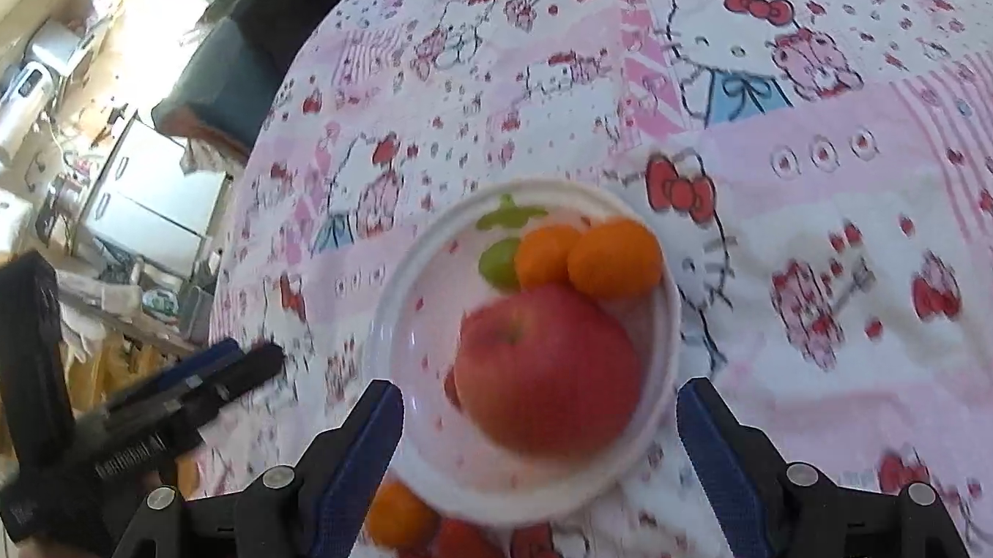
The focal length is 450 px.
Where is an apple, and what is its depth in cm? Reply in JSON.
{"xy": [547, 371], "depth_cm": 17.1}
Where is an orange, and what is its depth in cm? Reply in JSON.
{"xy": [616, 259], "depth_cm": 19.4}
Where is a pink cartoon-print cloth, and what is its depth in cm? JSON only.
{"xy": [848, 50], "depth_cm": 19.4}
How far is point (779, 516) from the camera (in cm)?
6.3
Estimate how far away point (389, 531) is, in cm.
21.3
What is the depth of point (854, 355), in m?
0.159
